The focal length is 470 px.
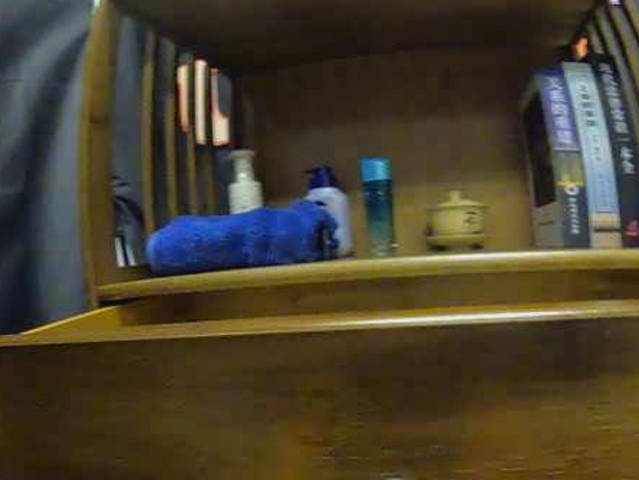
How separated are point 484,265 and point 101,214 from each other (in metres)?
0.336

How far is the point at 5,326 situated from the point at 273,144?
750mm

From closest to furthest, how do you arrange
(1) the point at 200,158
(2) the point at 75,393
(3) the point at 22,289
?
1. (2) the point at 75,393
2. (1) the point at 200,158
3. (3) the point at 22,289

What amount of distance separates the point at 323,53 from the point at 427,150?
24.9 cm

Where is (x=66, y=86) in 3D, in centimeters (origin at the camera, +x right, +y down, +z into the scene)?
(-76.3, -59.2, 123.3)

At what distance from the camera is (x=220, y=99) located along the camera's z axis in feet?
2.407

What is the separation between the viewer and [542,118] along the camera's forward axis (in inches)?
20.32

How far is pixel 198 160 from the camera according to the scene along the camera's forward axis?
0.627 m

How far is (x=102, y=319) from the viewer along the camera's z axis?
0.351 meters

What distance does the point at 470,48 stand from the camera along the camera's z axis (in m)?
0.679

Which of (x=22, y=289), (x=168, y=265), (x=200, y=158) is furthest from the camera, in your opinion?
(x=22, y=289)

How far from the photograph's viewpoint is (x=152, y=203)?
0.500 meters

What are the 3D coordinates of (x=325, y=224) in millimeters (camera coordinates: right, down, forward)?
(6, -18, 480)

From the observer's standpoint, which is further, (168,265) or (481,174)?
(481,174)

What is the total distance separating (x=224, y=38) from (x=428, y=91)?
1.038 feet

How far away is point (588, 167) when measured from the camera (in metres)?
0.461

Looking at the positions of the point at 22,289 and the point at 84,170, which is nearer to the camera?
the point at 84,170

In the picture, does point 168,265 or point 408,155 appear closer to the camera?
point 168,265

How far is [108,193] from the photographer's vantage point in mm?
424

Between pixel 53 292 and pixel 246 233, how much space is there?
2.865 feet

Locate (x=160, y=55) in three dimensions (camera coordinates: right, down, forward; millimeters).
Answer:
(-204, -288, 547)

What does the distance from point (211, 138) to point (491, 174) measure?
40.9cm

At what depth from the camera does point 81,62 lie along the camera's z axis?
1311 millimetres
